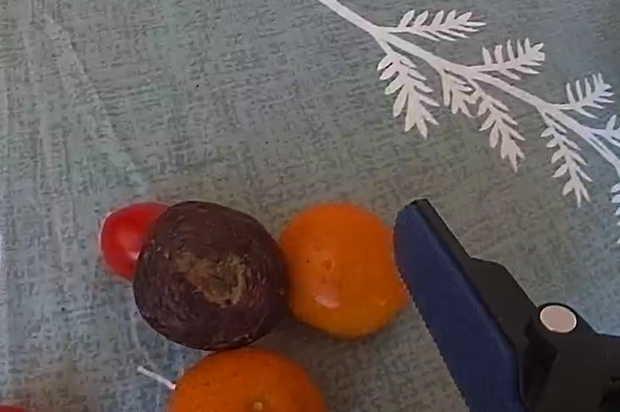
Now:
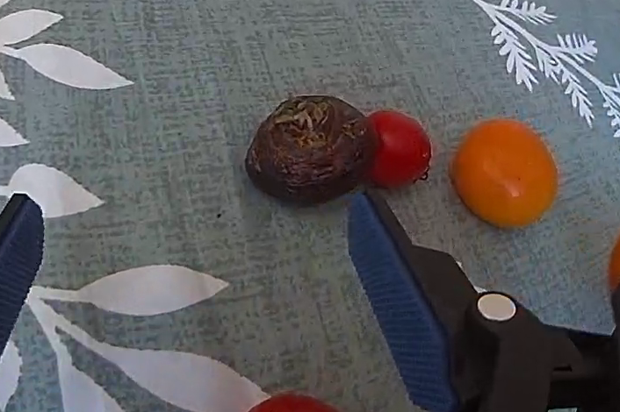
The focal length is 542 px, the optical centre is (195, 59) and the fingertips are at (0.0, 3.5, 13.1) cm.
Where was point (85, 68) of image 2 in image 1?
out of view
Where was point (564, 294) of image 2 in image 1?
out of view
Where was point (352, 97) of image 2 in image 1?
[157, 184]
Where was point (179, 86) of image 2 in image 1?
out of view
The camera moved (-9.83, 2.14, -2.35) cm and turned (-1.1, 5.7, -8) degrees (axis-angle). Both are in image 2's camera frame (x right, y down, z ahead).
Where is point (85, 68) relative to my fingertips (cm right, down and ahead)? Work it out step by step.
Match in image 1: out of view, so can't triangulate
Depth ≈ 19.5 cm
Right of the camera = (x − centre x) × depth ÷ focal length = (85 − 195) × 19.5 ÷ 542 = -4.0 cm
Down from the camera = (y − centre y) × depth ÷ focal length = (68 − 59) × 19.5 ÷ 542 = 0.3 cm
Offset = (right, down, depth) − fingertips = (-4.0, 0.3, 19.5) − (0.0, 3.5, 13.1) = (-4.0, -3.2, 6.4) cm
Between the fingers? no
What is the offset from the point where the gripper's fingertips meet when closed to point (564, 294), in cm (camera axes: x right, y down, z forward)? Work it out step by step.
Match in image 1: out of view, so can't triangulate
Depth ≈ 15.5 cm
Right of the camera ≈ 13.9 cm
Down from the camera ≈ 8.9 cm
Offset = (right, down, depth) − fingertips = (13.9, 8.9, 15.5) − (0.0, 3.5, 13.1) = (13.9, 5.4, 2.4) cm
Between the fingers? no
